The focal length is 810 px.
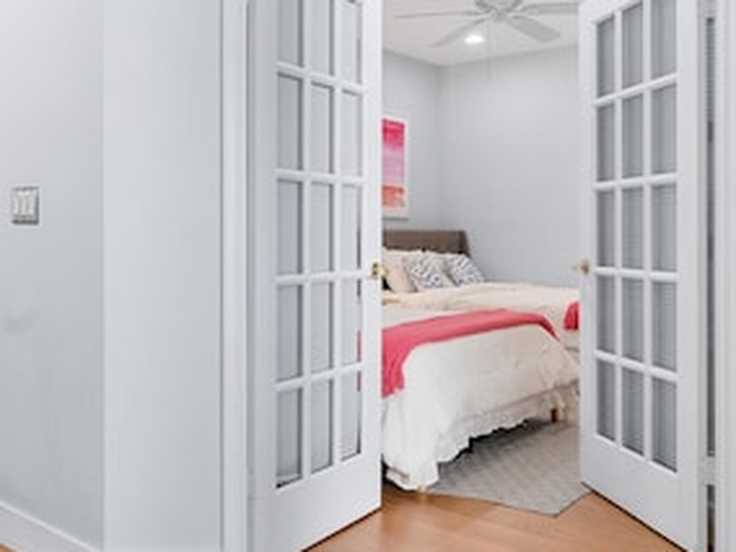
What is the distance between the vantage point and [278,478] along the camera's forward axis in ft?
8.64

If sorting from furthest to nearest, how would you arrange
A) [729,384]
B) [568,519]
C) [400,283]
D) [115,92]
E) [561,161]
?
1. [561,161]
2. [400,283]
3. [568,519]
4. [729,384]
5. [115,92]

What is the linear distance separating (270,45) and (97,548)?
1.56 m

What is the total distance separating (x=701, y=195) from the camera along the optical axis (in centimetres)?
269

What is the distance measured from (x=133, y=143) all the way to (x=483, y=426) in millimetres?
2315

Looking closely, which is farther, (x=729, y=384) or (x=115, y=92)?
(x=729, y=384)

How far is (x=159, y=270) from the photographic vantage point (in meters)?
2.24

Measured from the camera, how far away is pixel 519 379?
4.11m

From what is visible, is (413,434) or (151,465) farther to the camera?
(413,434)

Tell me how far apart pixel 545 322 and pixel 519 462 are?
932 mm

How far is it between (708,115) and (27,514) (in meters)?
2.52

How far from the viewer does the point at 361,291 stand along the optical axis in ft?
9.99

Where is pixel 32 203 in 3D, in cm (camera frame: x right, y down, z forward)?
(-106, -23, 243)

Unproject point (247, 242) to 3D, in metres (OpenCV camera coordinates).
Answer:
(-0.36, -0.10, 2.32)

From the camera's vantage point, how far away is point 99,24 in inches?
85.5

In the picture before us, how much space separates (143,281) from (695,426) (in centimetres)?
181

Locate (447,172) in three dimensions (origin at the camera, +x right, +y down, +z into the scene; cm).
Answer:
(70, -97, 759)

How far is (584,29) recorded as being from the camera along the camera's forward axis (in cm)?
341

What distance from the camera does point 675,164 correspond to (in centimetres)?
284

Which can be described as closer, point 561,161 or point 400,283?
point 400,283

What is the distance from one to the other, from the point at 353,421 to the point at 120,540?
40.3 inches

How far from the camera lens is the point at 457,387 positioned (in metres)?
3.63

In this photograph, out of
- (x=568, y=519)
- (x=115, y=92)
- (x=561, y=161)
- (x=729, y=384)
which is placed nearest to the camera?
(x=115, y=92)
